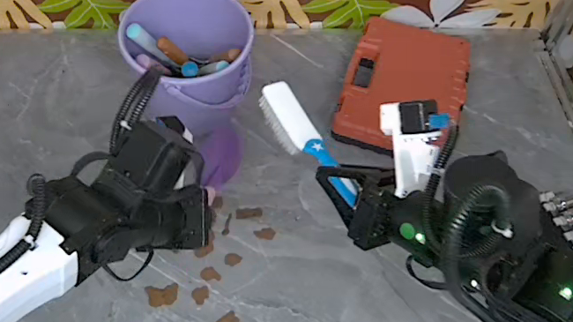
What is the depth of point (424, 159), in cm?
61.1
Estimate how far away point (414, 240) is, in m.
0.594
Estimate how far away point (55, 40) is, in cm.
122.3
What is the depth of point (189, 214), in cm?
70.2
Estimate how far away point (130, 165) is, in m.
0.600
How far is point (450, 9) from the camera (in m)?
1.231
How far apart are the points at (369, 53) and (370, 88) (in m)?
0.090
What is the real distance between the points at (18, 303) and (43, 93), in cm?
68.1
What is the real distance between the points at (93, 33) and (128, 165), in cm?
68.7
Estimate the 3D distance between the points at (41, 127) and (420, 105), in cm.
68.5
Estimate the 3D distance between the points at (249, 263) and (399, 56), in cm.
46.2
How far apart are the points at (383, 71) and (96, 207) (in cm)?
69.0
